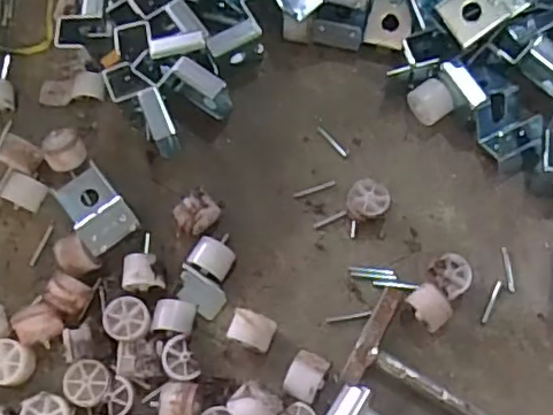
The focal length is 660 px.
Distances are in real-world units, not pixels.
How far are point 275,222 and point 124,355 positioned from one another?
165 mm

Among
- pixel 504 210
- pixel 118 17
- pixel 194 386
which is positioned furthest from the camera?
pixel 118 17

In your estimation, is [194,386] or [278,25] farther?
[278,25]

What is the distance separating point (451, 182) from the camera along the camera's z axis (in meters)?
0.58

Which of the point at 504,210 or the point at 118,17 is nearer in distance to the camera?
the point at 504,210

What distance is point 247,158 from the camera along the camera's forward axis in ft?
1.96

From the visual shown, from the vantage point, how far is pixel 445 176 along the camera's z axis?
1.912 ft

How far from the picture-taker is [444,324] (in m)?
0.54

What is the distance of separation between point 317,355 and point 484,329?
142mm

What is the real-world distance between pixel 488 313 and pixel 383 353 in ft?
0.32

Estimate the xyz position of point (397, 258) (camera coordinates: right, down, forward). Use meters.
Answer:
(0.103, 0.043, 0.561)

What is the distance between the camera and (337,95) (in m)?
0.61

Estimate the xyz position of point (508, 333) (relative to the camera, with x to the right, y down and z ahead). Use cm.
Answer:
(19.1, 10.4, 53.4)

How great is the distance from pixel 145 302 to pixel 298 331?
0.13 metres

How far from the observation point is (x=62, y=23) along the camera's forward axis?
0.61 m

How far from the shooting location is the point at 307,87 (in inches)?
24.14

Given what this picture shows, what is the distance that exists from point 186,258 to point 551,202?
1.048 feet

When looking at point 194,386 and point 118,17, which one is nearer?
point 194,386

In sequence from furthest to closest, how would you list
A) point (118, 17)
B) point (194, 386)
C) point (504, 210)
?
point (118, 17), point (504, 210), point (194, 386)

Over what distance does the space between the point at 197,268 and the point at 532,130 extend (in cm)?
31.1

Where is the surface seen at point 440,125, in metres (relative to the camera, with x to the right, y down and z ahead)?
(0.150, -0.074, 0.595)

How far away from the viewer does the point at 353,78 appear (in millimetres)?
617

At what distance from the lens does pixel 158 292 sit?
549mm
